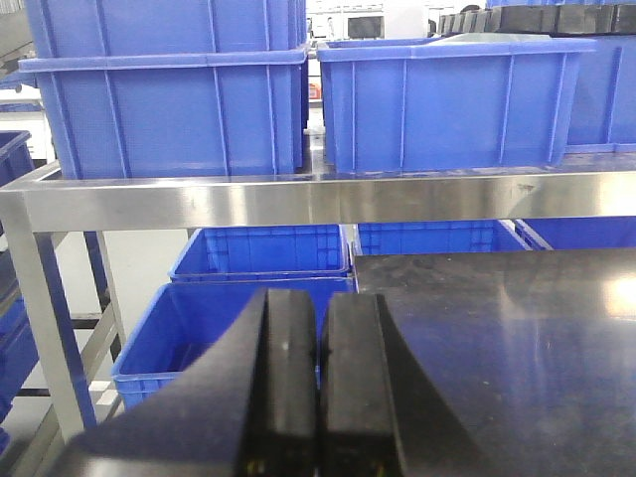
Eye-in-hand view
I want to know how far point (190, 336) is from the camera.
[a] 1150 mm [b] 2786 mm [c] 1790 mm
a
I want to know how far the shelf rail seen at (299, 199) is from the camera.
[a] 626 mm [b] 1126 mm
a
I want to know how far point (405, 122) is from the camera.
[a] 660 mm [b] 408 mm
a
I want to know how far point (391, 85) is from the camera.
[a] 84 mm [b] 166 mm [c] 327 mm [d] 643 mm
d
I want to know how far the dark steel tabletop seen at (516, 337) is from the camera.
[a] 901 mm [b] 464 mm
b
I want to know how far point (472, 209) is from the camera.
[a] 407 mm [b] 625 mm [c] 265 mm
b
